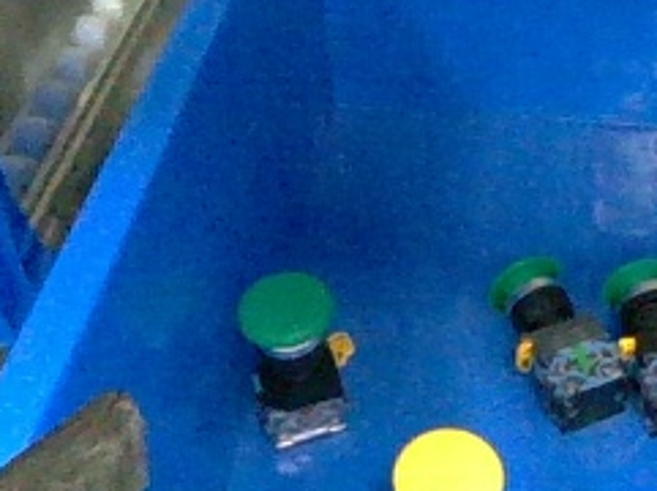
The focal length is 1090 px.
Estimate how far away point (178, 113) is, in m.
0.397
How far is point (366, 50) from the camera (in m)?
0.660
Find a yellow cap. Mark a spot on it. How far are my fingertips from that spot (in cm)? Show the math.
Where the fingertips would meet: pixel (574, 425), depth ~ 10.2 cm
Yellow cap: pixel (445, 473), depth ~ 39.2 cm
Forward = object depth - fingertip depth = 39.2 - 10.2 = 29.0 cm
Right of the fingertips ~ -2.1 cm
Down from the fingertips ~ 7.8 cm
Total distance = sqrt(forward**2 + right**2 + down**2) = sqrt(29.0**2 + (-2.1)**2 + 7.8**2) = 30.1 cm
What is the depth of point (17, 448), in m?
0.284
